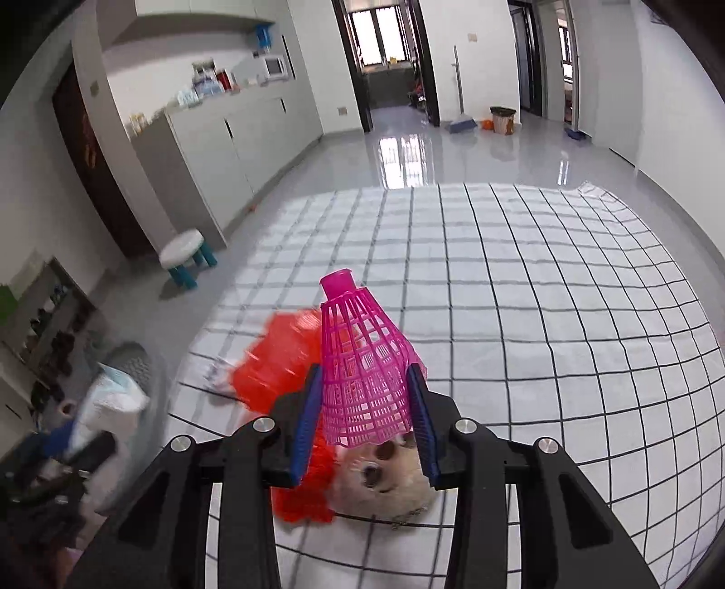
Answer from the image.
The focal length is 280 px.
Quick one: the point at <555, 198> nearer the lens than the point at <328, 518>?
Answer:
no
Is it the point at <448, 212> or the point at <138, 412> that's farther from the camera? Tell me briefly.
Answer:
The point at <448, 212> is more distant.
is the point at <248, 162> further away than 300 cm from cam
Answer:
no
